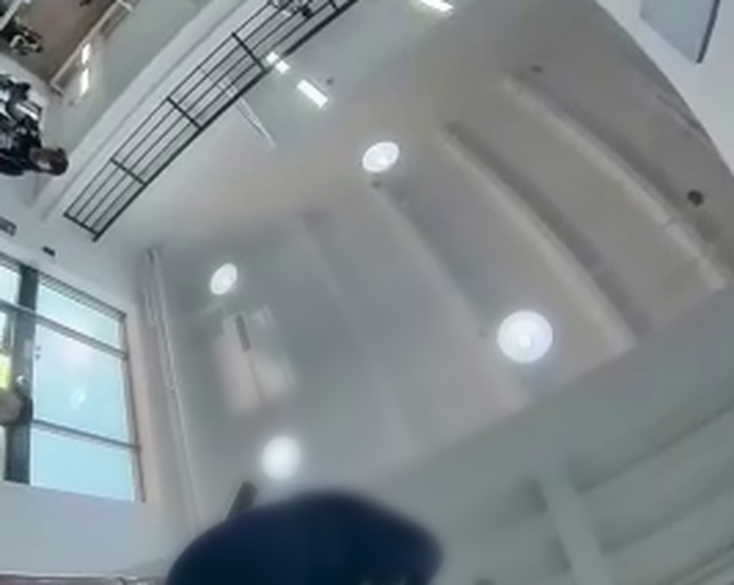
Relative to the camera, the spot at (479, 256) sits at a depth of 6.23 meters.
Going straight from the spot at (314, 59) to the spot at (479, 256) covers 3.96 meters.
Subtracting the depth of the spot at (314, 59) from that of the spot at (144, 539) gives -2.93 meters.
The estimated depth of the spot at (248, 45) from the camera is 5.95 meters.
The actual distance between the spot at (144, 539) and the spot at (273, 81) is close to 7.10 meters.
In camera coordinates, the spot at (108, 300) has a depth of 5.90 meters.
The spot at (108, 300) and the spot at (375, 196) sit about 4.65 meters from each other.
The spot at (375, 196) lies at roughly 7.09 meters from the camera.
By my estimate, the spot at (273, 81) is 6.67 meters from the camera.
